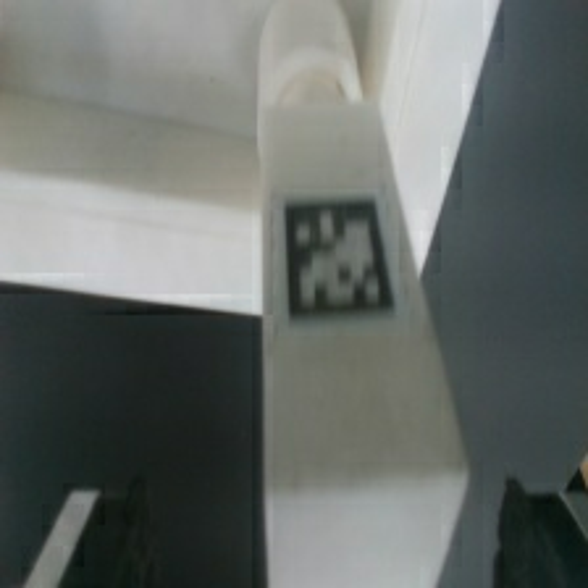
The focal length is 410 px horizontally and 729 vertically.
Input: Depth to pixel [203, 413], please. Tell me briefly.
Output: Approximately 21.8 cm.
Input: Depth of pixel [169, 563] from the viewer? Answer in a sentence.
Output: The camera is 27.1 cm from pixel [169, 563].
Input: Tell me how far into the scene pixel [40, 87] sits, measured from the camera. Tell me briefly.
Output: Estimated at 14.0 cm.
Input: What's the 3D distance pixel [384, 389] to pixel [206, 531]? Answer in a sentence.
Output: They're about 21.7 cm apart.
Input: Please report the distance between the lens and pixel [122, 77]. Answer in a sentence.
Output: Pixel [122, 77] sits about 14.0 cm away.
Input: I need to know: is pixel [384, 389] over 20 cm from the camera? Write 1 for yes and 0 for no.
Output: 0
Input: So which is further, pixel [523, 229] or pixel [206, 531]? Tell me briefly.
Output: Pixel [206, 531].
